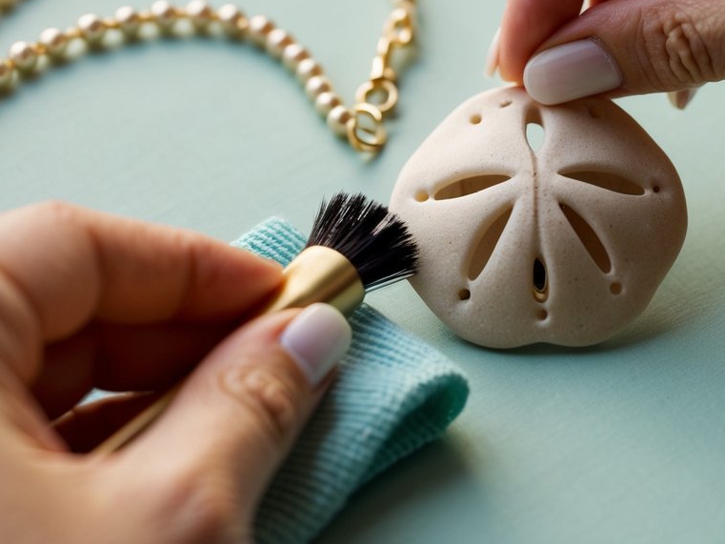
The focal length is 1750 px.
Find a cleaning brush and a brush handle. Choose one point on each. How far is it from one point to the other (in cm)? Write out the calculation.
Cleaning brush: at (324, 275), depth ≈ 31.7 cm
Brush handle: at (295, 292), depth ≈ 31.4 cm
Gap in the image plane ≈ 0.6 cm
Depth gap = 31.7 - 31.4 = 0.3 cm
Distance = √(gap in the image plane² + depth gap²) = √(0.6² + 0.3²) = 0.7 cm
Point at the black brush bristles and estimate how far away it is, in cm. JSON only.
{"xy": [366, 238], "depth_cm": 32.9}
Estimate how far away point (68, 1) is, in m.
0.43
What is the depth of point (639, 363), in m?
0.34
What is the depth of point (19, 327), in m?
0.28
